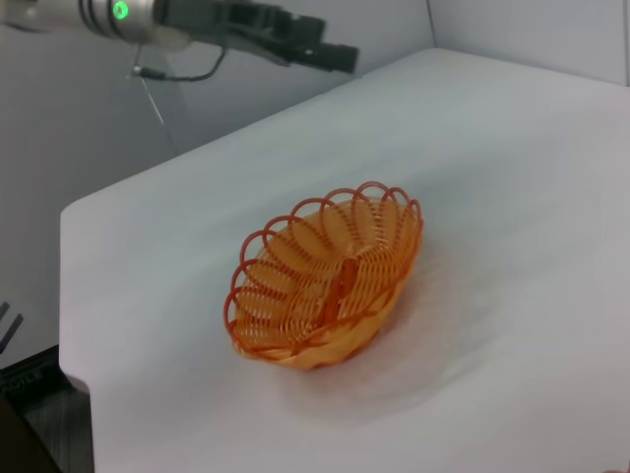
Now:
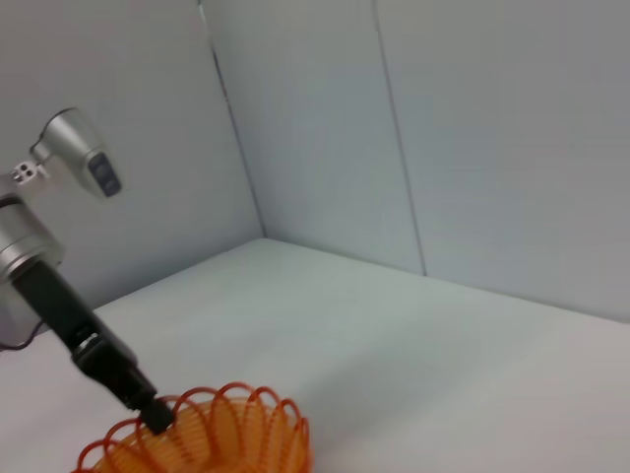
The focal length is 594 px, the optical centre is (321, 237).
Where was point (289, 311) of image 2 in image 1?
[466, 122]
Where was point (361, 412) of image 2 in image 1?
[548, 220]
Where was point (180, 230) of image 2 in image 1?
[349, 38]
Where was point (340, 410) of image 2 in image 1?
[524, 217]
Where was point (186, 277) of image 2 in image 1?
[354, 89]
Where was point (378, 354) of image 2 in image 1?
[569, 165]
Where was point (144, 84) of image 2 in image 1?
out of view
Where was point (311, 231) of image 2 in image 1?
[492, 38]
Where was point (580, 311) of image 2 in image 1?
out of view
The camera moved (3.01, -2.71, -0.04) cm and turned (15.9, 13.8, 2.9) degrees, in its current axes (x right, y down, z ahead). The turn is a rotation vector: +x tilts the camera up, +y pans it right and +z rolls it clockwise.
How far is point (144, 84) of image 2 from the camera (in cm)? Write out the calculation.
Same point in image 1: out of view, so can't triangulate
Estimated depth ≈ 89.0 cm
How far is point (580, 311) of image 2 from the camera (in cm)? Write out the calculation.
Same point in image 1: out of view, so can't triangulate
Estimated depth ≈ 53.2 cm
